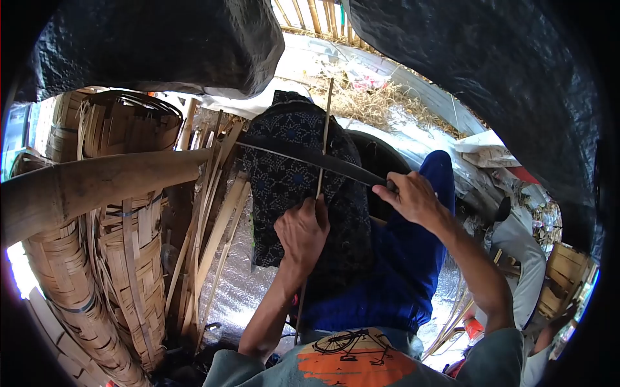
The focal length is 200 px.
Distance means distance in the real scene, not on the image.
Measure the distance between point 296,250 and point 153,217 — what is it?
436 millimetres

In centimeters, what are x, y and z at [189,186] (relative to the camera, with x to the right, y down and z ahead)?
(-36.2, 0.4, 54.0)

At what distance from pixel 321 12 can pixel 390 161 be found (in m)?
0.858

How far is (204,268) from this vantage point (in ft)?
1.706

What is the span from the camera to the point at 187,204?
0.553 metres

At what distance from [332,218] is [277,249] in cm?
11.4

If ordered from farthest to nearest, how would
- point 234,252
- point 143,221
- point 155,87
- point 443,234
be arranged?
point 155,87 > point 234,252 > point 143,221 > point 443,234

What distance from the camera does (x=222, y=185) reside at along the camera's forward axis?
493mm

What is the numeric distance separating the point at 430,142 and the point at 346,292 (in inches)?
37.29

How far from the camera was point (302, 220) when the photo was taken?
29.4 cm

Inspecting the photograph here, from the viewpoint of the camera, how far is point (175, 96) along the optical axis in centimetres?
104.5

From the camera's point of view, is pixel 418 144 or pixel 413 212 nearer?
pixel 413 212

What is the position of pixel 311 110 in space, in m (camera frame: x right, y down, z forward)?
(0.010, -0.146, 0.367)

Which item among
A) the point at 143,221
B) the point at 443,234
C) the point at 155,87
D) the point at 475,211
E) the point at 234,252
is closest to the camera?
the point at 443,234

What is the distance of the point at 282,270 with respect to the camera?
12.12 inches

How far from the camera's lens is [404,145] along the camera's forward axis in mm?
856

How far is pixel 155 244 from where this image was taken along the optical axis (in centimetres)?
45.2

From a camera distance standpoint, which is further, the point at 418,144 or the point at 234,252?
the point at 418,144

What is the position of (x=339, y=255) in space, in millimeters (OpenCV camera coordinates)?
(57, 120, 324)

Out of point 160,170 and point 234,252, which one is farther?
point 234,252

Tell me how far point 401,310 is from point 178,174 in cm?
53.0

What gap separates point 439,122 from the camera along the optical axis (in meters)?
0.917

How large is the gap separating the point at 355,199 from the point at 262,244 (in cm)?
18.9
